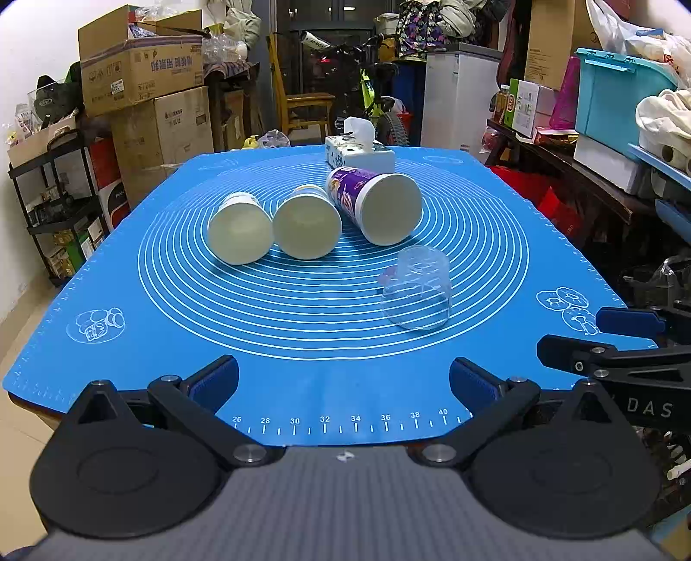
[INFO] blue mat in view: yes
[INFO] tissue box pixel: column 359, row 149
